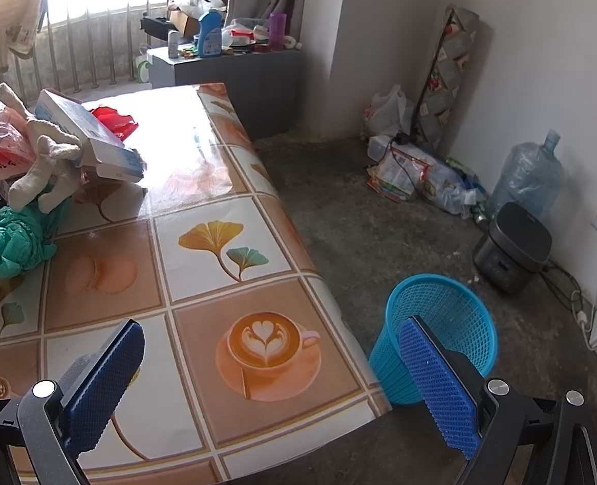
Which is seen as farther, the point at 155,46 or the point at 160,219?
the point at 155,46

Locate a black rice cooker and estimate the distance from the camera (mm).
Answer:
(513, 247), 791 mm

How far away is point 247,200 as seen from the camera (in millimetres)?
280

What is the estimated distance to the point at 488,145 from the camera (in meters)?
1.243

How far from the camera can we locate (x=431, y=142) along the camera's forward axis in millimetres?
1415

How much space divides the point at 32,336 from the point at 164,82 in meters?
1.116

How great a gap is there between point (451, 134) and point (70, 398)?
169.6cm

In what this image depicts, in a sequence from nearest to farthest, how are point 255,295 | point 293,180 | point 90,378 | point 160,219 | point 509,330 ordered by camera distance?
point 90,378, point 255,295, point 160,219, point 509,330, point 293,180

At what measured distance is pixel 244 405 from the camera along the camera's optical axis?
155mm

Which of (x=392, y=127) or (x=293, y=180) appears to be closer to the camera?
(x=293, y=180)

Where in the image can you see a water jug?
(531, 176)

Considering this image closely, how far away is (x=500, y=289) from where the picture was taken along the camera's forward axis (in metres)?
0.875

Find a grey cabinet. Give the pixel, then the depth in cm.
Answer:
(234,73), 104.5 cm

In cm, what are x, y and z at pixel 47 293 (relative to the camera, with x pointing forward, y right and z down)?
(17.9, -18.7, 4.0)

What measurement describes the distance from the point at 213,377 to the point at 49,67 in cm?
251.3

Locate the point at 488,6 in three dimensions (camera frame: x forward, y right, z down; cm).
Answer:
(92.0, 89.8, -105.2)

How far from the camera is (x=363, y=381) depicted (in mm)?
179

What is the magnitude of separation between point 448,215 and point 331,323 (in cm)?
112.0

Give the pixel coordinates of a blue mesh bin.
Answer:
[444,324]

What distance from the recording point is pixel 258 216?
268 mm

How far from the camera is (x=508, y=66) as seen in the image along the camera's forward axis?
993 millimetres
